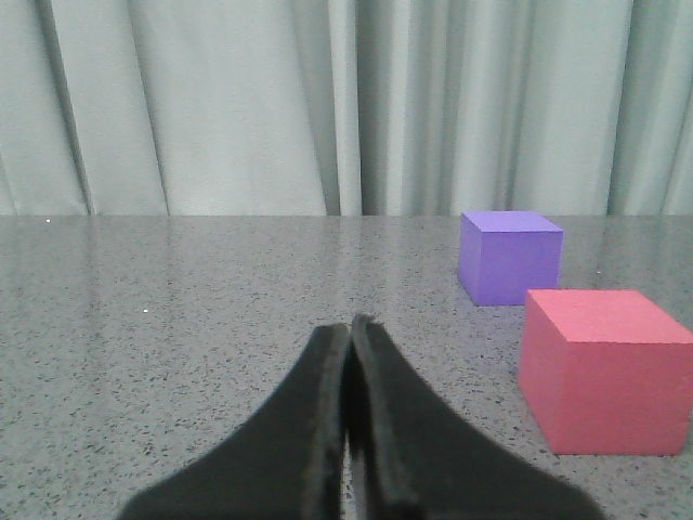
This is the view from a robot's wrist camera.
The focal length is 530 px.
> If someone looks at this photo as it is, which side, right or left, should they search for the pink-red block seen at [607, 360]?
right
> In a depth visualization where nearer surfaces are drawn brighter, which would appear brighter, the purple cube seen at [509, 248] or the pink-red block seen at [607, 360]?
the pink-red block
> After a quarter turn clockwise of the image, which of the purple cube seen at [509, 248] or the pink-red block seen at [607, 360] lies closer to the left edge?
the pink-red block
